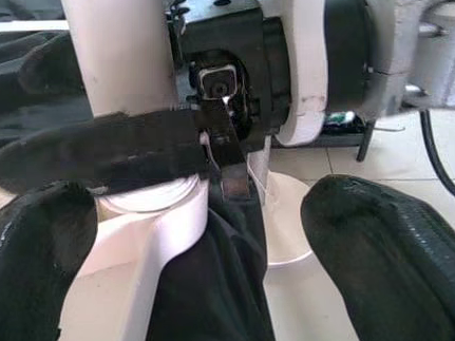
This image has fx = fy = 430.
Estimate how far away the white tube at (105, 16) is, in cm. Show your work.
Physical size ≈ 3.2 cm
Edge pixels: (68, 22), (161, 8)
Size in pixels = sqrt((161 - 68)^2 + (22 - 8)^2) = 94 px
Distance from the camera = focal length * physical size / size in pixels = 430 * 3.2 / 94 = 14.6 cm
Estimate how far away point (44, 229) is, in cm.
7.7
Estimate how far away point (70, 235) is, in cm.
8.9
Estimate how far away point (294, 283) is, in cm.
87.3
